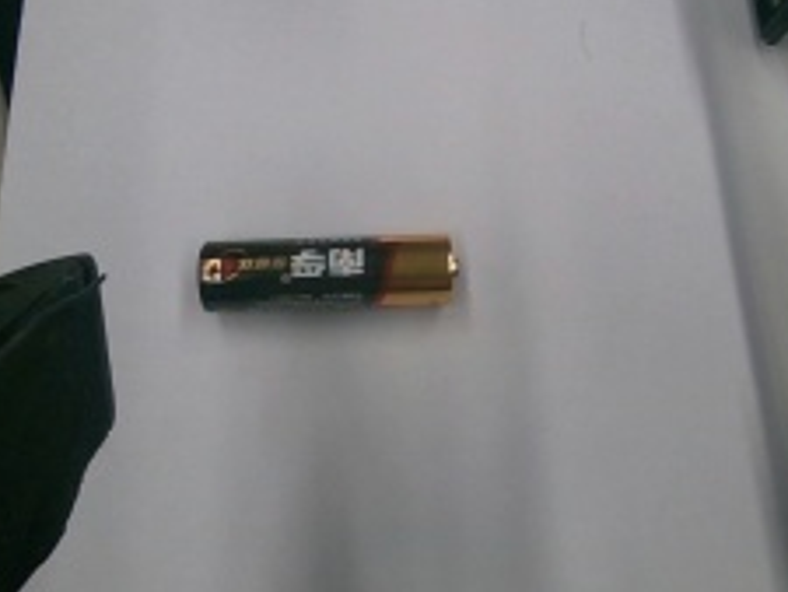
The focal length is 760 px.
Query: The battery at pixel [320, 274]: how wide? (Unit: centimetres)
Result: 1.3 centimetres
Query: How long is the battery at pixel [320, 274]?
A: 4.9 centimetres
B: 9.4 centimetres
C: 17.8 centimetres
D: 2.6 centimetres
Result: A: 4.9 centimetres
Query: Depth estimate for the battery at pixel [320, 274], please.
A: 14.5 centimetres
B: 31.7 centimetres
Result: A: 14.5 centimetres
